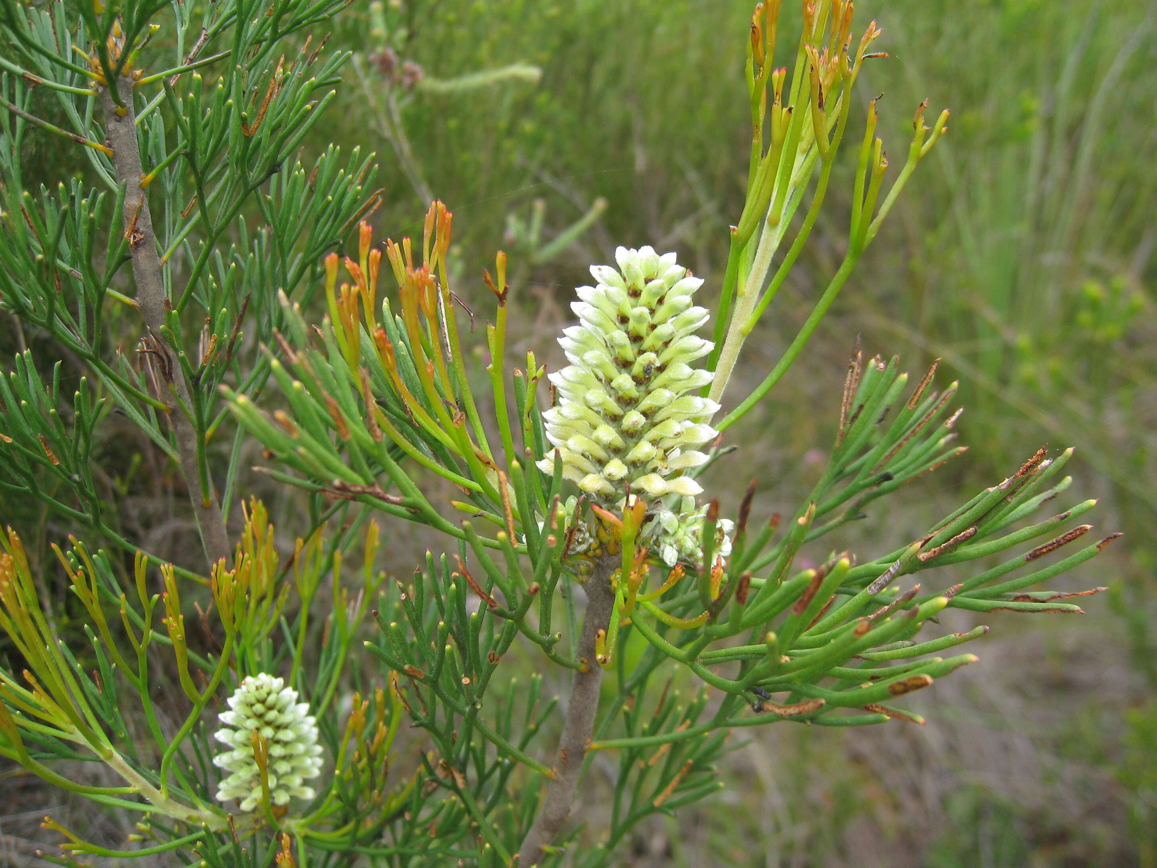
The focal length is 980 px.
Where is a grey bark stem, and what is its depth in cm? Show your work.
Position in the image: (157, 308)
Edge pixels: (106, 87), (215, 560)
Apparent size = sqrt((215 - 106)^2 + (560 - 87)^2) = 485 px
Real size: about 7.4 cm
Depth = focal length * real size / apparent size = 980 * 7.4 / 485 = 15.0 cm
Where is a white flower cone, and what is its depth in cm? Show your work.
Position in the image: (637, 396)
Edge pixels: (626, 248), (665, 561)
Apparent size = sqrt((665 - 626)^2 + (561 - 248)^2) = 315 px
Real size: about 4.1 cm
Depth = focal length * real size / apparent size = 980 * 4.1 / 315 = 12.8 cm
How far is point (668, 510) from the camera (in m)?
0.133
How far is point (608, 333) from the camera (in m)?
0.129
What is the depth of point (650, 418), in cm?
13.1
